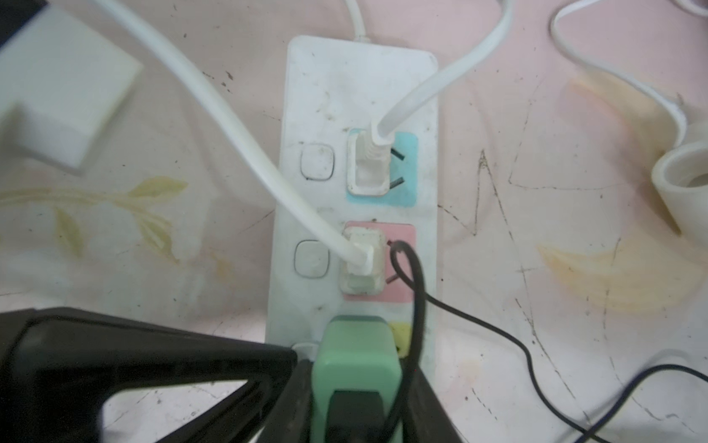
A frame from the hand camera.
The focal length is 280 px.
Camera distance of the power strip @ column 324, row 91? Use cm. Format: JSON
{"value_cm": 13.7}

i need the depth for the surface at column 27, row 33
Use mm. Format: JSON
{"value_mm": 62}

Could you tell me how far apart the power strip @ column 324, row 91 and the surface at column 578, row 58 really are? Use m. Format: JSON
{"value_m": 0.181}

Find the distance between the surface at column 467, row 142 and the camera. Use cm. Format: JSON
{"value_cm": 17.4}

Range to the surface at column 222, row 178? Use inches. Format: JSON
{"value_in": 6.1}

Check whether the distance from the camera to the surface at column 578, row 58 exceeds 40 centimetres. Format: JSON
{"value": false}

